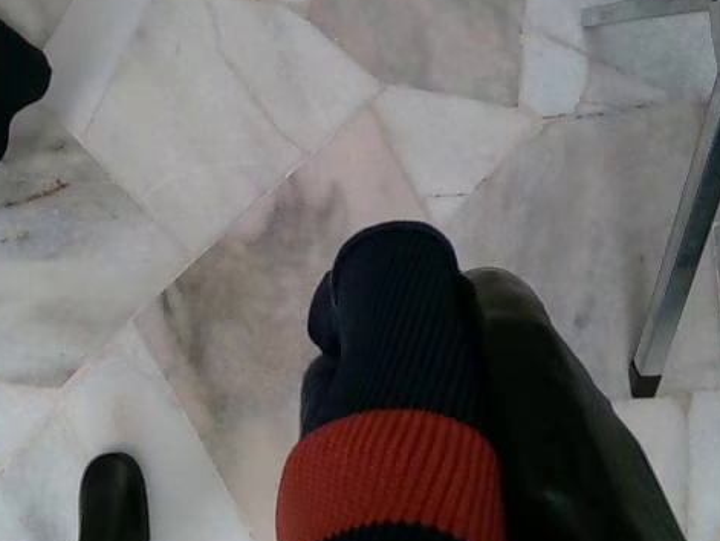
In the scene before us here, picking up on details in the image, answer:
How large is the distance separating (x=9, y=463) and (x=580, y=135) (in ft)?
2.386

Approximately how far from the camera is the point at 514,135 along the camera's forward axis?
703 millimetres

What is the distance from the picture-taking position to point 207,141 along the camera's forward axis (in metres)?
0.736

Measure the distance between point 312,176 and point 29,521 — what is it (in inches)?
18.91

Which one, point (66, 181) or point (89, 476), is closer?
point (89, 476)

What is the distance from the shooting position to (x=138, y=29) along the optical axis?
78.0 cm

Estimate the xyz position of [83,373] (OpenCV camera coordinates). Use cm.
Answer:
(-30.8, 11.4, 68.6)

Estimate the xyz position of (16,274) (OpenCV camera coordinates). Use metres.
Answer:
(-0.406, 0.004, 0.719)

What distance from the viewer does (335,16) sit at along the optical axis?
2.480ft

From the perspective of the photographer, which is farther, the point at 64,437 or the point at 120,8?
the point at 120,8

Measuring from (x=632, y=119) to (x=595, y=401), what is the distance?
70.5 cm

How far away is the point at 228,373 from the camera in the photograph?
67.2cm

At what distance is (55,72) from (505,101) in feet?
1.874

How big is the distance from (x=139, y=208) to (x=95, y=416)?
0.239 meters

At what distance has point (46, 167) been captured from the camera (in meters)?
0.747

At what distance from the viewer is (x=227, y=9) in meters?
0.774

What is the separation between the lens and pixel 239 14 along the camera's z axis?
2.527 ft

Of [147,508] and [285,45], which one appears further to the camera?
[285,45]

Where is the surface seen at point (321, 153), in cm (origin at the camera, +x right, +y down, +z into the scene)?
(-4.5, -13.8, 71.9)

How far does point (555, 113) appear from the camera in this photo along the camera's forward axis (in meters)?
0.703

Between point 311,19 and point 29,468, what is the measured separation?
2.011ft
